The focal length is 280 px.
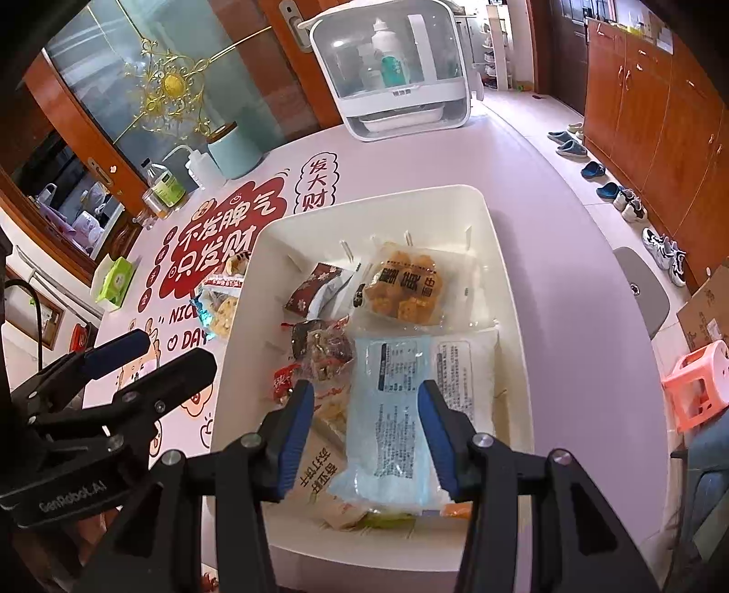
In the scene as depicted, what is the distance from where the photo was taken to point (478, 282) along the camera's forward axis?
0.28 meters

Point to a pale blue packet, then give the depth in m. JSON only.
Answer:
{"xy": [392, 411], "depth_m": 0.191}

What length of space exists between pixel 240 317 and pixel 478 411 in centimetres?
22.0

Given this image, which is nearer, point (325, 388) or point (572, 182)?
point (325, 388)

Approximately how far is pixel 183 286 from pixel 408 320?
0.43 meters

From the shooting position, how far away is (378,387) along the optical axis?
0.21 meters

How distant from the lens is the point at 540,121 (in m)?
1.49

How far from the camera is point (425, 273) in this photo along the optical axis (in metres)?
0.25

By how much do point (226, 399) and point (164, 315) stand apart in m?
0.34

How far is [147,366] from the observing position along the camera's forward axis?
1.250 feet

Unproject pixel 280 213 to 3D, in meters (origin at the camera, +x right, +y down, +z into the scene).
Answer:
(-0.146, -0.174, 0.444)

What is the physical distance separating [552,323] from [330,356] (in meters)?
0.22

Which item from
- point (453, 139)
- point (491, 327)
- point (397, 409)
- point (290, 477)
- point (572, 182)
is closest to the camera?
point (290, 477)

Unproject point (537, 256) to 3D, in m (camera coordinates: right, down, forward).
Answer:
(0.199, -0.067, 0.272)

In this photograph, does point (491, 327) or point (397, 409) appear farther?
point (491, 327)

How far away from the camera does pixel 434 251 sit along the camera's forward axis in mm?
265

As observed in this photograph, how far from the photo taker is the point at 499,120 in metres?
0.42

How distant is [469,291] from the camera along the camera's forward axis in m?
0.27
